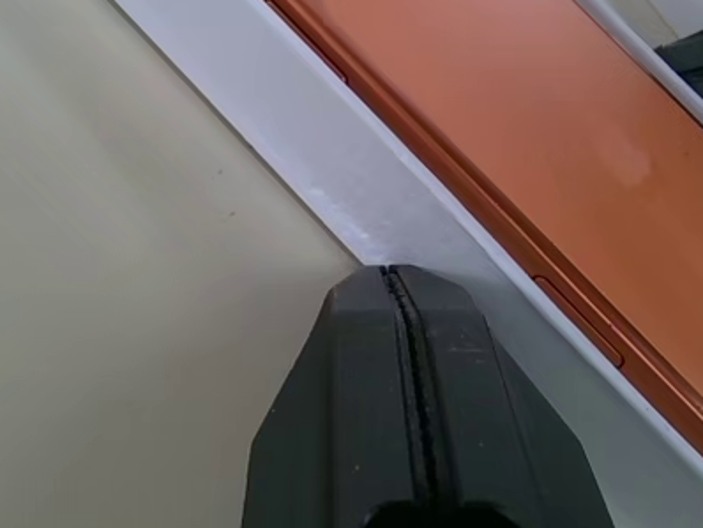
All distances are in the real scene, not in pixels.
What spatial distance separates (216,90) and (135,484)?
0.190 ft

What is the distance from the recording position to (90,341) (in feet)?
0.271

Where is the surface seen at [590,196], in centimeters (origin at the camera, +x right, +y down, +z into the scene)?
(3.8, -1.1, 11.2)

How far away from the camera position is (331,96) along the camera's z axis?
94mm

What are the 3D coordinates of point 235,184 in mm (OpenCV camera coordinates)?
(-18, -12, 105)

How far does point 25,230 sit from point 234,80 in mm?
37

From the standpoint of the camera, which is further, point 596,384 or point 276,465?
point 596,384

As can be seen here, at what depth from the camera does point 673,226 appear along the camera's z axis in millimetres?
123

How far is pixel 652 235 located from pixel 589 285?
0.025 m

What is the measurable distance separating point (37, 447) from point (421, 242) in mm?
54

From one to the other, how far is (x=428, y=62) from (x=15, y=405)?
2.95 inches

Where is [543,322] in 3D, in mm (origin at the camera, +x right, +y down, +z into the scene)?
(25, 7, 92)

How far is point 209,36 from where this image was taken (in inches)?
3.95

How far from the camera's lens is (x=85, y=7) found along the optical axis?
107mm

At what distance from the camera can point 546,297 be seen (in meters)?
0.094

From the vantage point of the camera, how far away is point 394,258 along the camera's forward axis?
10.0 cm

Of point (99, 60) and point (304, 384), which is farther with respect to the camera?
point (99, 60)

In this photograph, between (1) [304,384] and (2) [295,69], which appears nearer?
(1) [304,384]

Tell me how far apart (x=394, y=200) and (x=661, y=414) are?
47 millimetres

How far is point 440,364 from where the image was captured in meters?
0.069

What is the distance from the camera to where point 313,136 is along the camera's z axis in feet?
0.323
